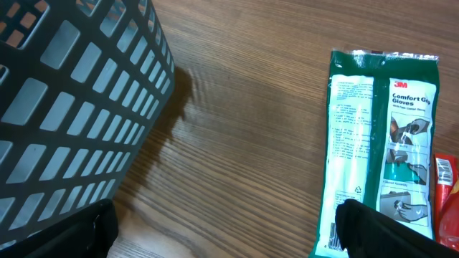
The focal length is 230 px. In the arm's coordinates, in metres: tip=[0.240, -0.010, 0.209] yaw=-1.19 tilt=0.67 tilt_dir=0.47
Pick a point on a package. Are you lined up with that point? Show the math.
Package: at (384, 84)
Spot straight below the gripper: (240, 189)
Offset right in the image ≈ 0.190 m
Offset up in the image ≈ 0.136 m
Image right, in the arm's axes = (cos(yaw), sin(yaw)) = (cos(-1.19), sin(-1.19)) = (0.372, -0.928)
Image up, in the arm's axes = (-sin(yaw), cos(yaw)) = (0.928, 0.372)
Move = offset right × image right + offset up × image up = 0.190 × (0.372, -0.928) + 0.136 × (0.928, 0.372) = (0.197, -0.126) m
New position = tip + move = (0.240, -0.010) + (0.197, -0.126) = (0.437, -0.136) m
Length of the move = √(0.197² + (-0.126)²) = 0.234 m
Lined up (within 0.02 m)? 0.234 ≥ 0.02, so no
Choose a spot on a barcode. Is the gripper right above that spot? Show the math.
Barcode: at (443, 165)
Spot straight below the gripper: (240, 189)
Offset right in the image ≈ 0.254 m
Offset up in the image ≈ 0.032 m
Image right, in the arm's axes = (cos(yaw), sin(yaw)) = (cos(-1.19), sin(-1.19)) = (0.372, -0.928)
Image up, in the arm's axes = (-sin(yaw), cos(yaw)) = (0.928, 0.372)
Move = offset right × image right + offset up × image up = 0.254 × (0.372, -0.928) + 0.032 × (0.928, 0.372) = (0.124, -0.224) m
New position = tip + move = (0.240, -0.010) + (0.124, -0.224) = (0.364, -0.234) m
Length of the move = √(0.124² + (-0.224)²) = 0.256 m
Lined up (within 0.02 m)? 0.256 ≥ 0.02, so no
